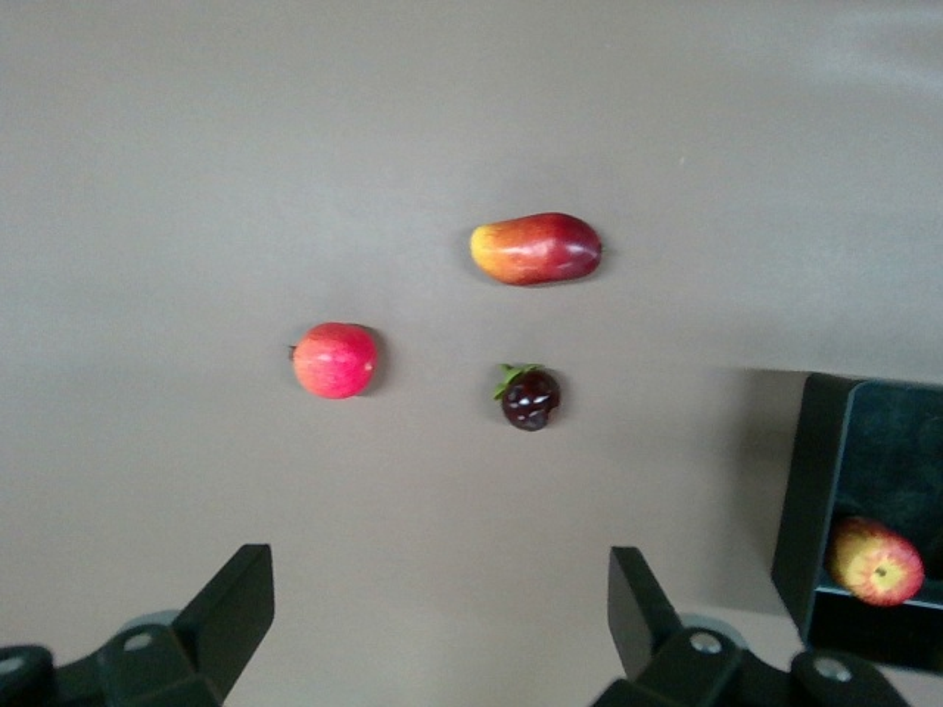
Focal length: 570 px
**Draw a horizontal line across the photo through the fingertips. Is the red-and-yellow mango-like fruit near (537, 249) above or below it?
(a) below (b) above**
b

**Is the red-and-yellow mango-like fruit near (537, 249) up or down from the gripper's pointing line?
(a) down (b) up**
b

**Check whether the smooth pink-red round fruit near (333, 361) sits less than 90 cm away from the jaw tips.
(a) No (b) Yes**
b

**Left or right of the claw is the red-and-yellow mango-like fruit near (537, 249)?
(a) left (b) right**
b

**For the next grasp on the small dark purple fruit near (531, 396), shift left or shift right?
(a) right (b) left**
a

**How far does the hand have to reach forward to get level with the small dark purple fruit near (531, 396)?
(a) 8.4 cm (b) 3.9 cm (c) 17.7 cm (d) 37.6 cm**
d

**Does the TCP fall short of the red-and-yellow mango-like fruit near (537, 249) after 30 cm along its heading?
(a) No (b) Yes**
b

